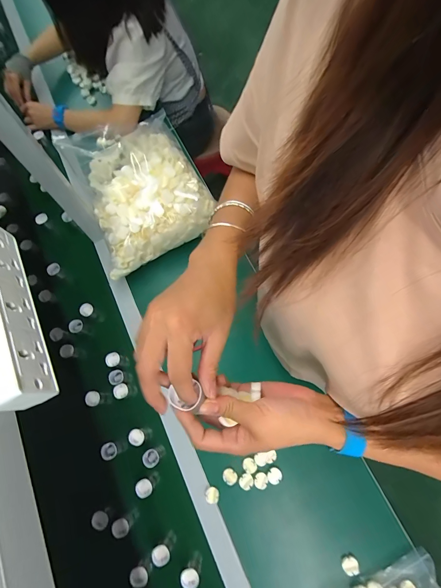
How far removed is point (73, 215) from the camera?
699 millimetres

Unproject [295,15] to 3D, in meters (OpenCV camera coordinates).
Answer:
(0.047, -0.176, 0.190)

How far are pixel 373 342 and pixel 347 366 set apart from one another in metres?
0.031

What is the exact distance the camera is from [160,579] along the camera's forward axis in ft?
1.816

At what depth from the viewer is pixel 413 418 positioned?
186mm

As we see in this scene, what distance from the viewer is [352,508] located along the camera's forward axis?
58.8 cm

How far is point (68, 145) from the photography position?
811mm

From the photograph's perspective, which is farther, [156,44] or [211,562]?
[156,44]

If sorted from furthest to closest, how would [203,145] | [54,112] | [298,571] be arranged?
[203,145], [54,112], [298,571]

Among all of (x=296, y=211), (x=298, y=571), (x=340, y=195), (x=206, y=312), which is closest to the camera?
(x=340, y=195)

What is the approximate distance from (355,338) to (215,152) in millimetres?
1207

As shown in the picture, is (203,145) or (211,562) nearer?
(211,562)

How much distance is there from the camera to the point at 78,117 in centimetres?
84.9

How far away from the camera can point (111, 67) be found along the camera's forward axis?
77.7 cm

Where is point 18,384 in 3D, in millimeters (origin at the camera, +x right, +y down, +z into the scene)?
(-138, 62, 206)

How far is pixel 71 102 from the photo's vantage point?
93.2 centimetres

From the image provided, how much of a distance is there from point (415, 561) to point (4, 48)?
1.825 metres

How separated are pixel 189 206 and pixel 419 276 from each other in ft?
1.853

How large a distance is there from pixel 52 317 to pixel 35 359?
527mm

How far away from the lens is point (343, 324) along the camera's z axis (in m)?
0.207

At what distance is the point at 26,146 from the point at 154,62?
0.486 metres

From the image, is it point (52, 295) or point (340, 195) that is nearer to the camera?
point (340, 195)

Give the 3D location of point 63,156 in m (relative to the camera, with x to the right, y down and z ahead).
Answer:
(-0.420, -0.367, 0.802)
